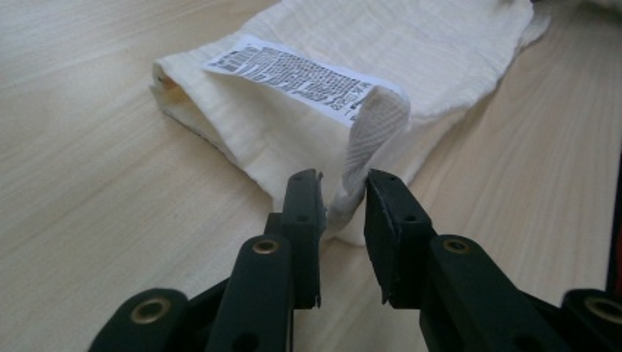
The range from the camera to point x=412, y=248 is 73 millimeters.
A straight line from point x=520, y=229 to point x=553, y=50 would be 189 millimeters long.
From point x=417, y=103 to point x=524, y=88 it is 102 millimeters.
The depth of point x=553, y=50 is 254 millimeters.
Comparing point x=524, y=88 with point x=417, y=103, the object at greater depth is point x=524, y=88.
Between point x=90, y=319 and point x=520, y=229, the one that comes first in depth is point x=90, y=319.
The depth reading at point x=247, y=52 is 152 millimeters.
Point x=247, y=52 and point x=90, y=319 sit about 124 millimeters from each other.
